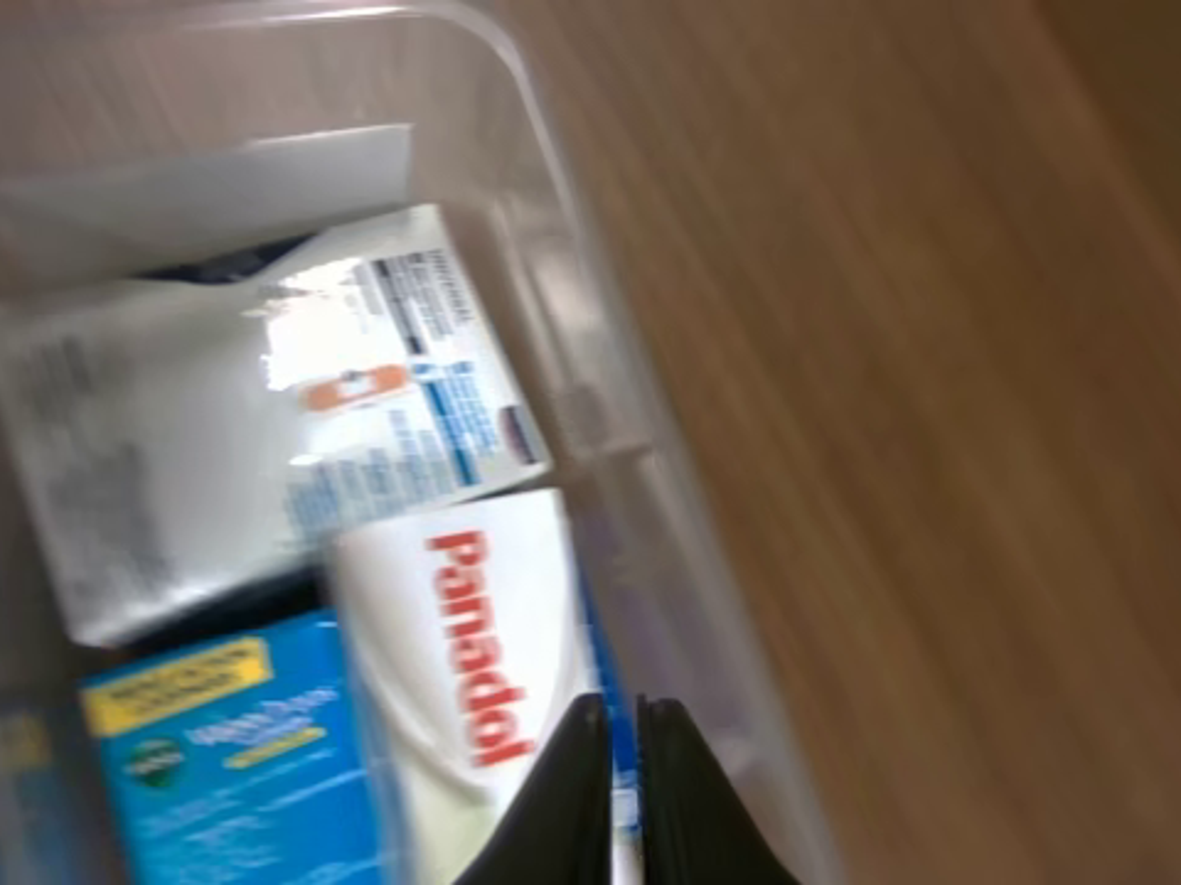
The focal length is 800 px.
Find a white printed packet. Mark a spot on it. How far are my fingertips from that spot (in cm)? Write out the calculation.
Where the fingertips would meet: pixel (643, 732), depth ≈ 9.5 cm
White printed packet: pixel (276, 406), depth ≈ 18.3 cm
Ahead = object depth − fingertip depth = 18.3 − 9.5 = 8.8 cm
Right of the fingertips ≈ -8.5 cm
Down from the fingertips ≈ -4.2 cm
Distance = √(ahead² + right² + down²) = √(8.8² + (-8.5)² + (-4.2)²) = 12.9 cm
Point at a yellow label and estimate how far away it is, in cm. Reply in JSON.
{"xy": [212, 674], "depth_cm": 17.4}
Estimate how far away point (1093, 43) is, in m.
0.390
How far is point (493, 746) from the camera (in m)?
0.163
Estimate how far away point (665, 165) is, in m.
0.291
